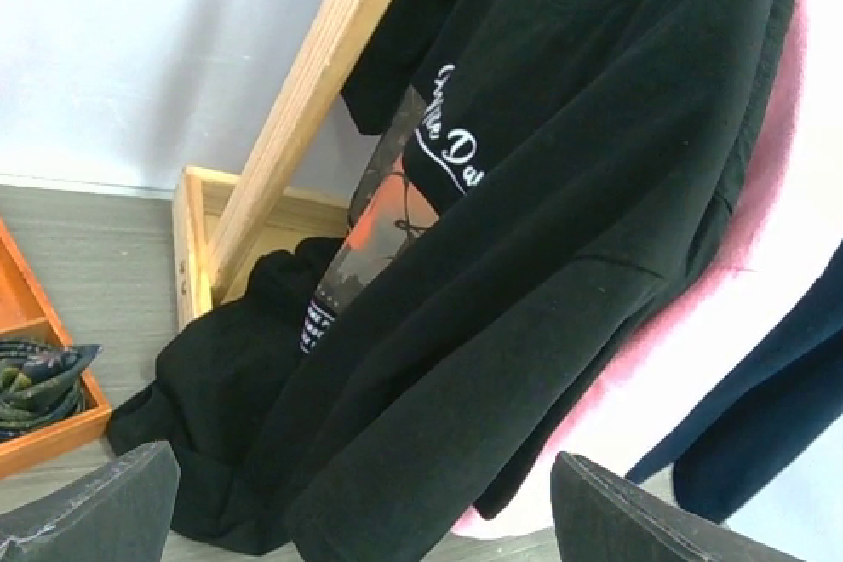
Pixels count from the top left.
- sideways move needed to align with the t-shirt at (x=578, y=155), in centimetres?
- 8.2 cm to the right.
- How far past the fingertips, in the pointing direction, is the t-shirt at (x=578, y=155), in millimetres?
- Around 151 mm.
